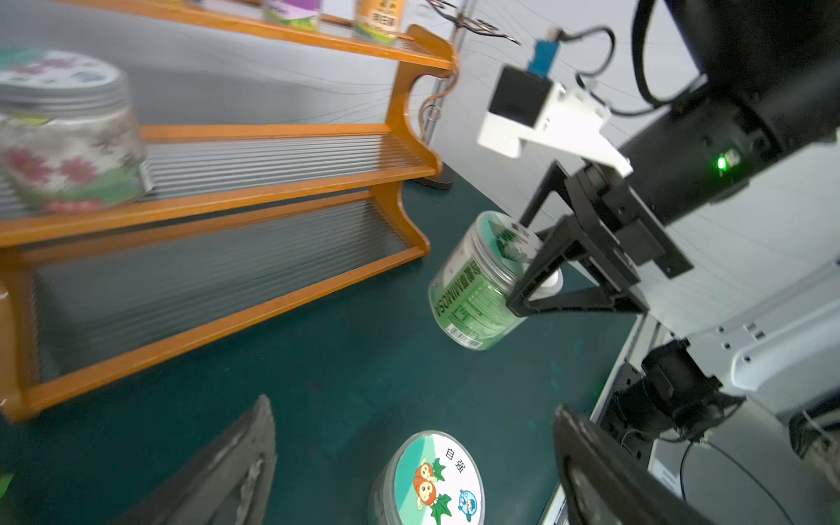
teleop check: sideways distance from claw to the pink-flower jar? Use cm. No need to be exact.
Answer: 24 to the left
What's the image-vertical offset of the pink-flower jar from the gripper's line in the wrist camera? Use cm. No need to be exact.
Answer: 6 up
